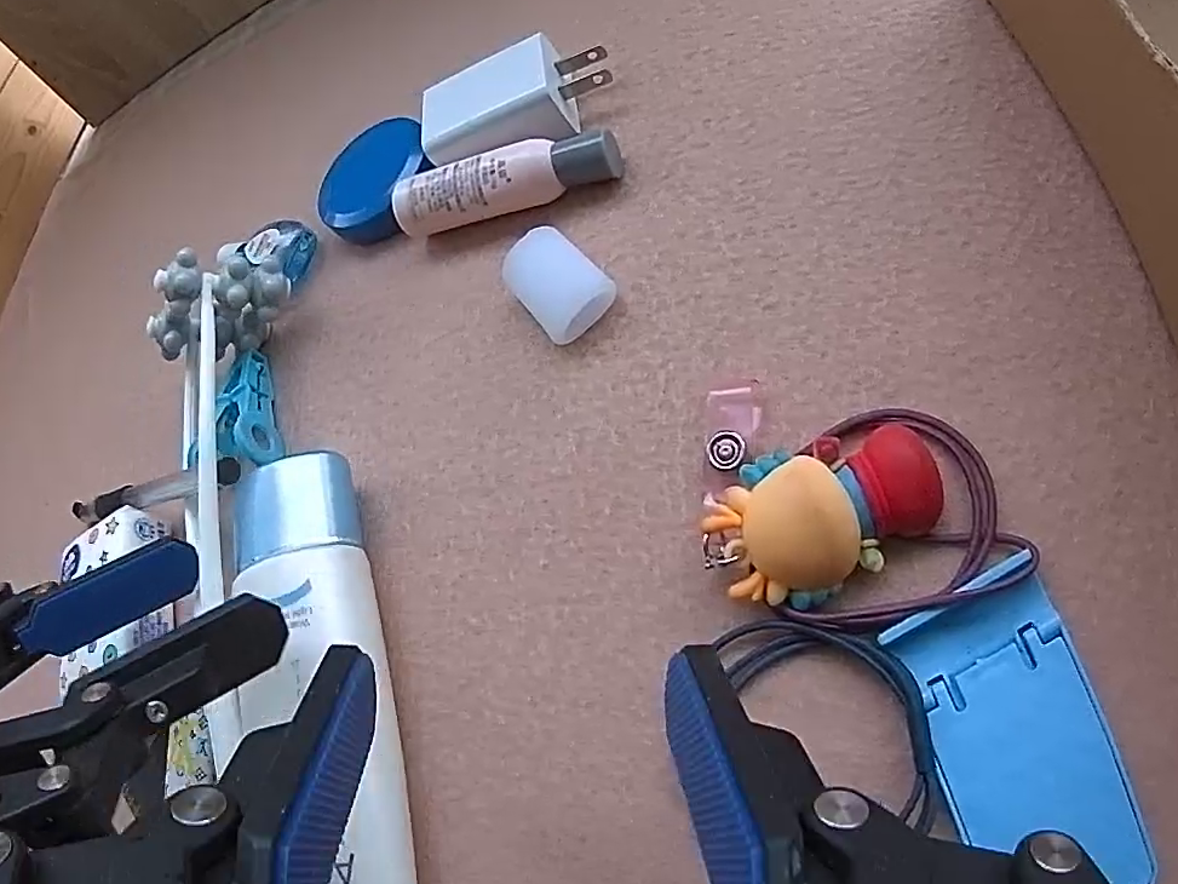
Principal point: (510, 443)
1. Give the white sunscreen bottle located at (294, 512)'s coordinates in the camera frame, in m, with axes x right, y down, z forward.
(-0.059, 0.011, 0.193)
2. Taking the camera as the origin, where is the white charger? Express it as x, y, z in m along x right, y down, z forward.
(0.000, -0.113, 0.204)
